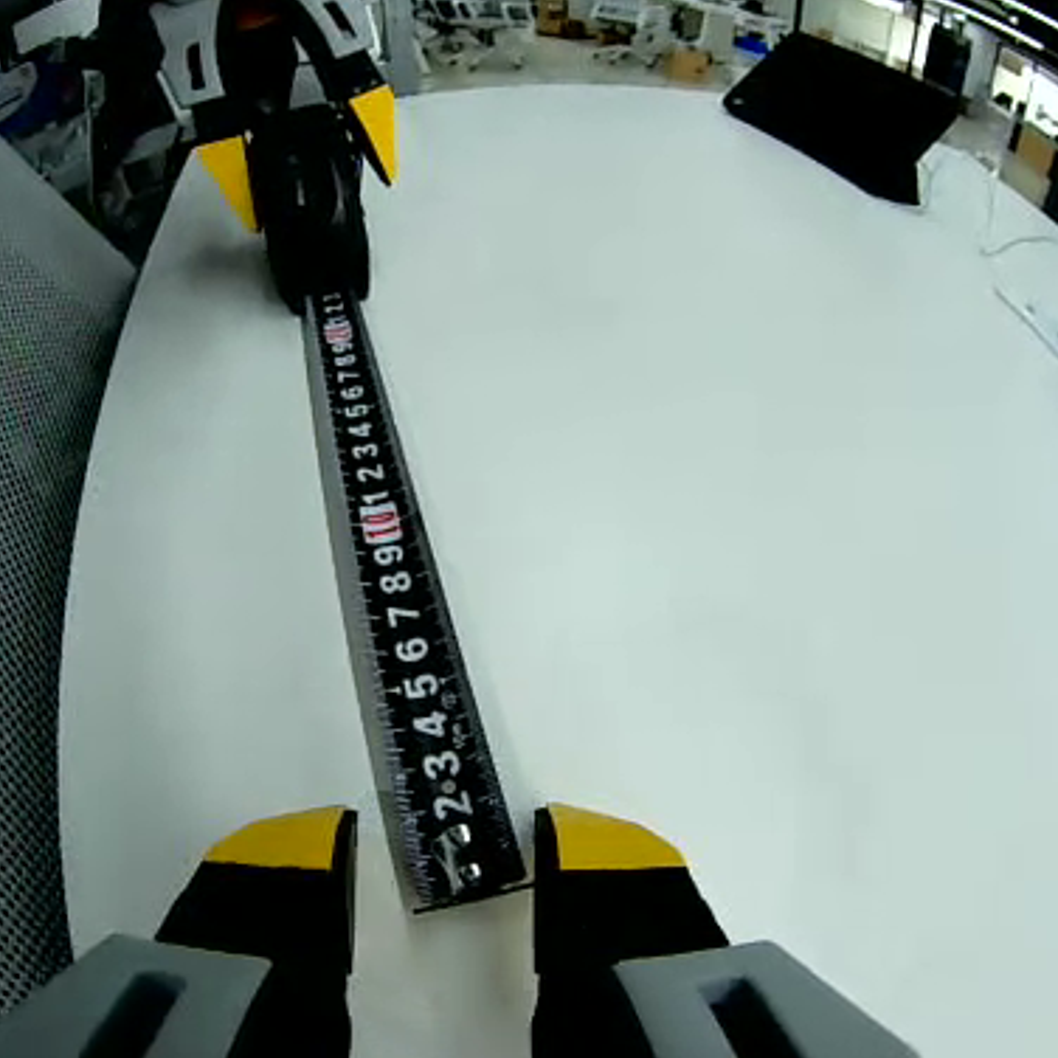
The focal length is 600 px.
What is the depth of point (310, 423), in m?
0.207
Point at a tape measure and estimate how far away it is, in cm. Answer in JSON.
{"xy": [448, 820], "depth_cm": 12.2}
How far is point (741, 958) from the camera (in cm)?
5.1
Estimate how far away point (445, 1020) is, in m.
0.099
